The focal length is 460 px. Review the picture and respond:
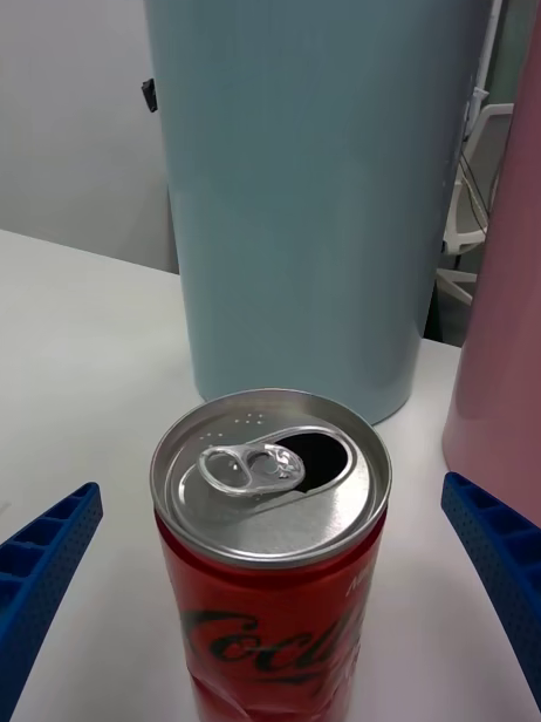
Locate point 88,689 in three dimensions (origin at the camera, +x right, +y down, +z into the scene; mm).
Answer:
(-61, 111, 153)

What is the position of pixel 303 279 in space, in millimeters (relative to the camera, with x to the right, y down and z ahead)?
(15, -37, 208)

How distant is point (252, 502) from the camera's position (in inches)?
3.67

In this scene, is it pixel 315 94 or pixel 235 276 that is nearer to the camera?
pixel 315 94

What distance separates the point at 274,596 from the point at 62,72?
1.57 m

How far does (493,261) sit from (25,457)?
24.9 cm

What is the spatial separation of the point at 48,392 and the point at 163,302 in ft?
0.48

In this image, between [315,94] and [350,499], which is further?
[315,94]

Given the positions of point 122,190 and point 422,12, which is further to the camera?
point 122,190

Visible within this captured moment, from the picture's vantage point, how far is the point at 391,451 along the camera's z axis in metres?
0.25

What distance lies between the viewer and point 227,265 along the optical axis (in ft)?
0.71

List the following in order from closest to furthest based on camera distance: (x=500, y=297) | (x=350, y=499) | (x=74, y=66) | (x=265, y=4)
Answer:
(x=350, y=499), (x=265, y=4), (x=500, y=297), (x=74, y=66)

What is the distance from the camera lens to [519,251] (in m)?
0.17

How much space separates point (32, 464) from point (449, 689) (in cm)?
21.5

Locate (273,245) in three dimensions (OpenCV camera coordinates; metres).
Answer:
(0.001, -0.050, 0.201)

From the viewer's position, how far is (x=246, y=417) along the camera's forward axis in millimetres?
116

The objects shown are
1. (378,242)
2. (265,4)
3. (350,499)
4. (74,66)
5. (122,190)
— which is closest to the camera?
(350,499)

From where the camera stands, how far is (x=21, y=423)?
27.1 cm

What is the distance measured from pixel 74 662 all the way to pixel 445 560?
0.15m

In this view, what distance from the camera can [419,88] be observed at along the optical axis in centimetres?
17.2

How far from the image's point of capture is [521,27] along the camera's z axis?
5.48m

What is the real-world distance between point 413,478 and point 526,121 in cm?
16.2

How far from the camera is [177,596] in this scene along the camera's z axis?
10.0 centimetres
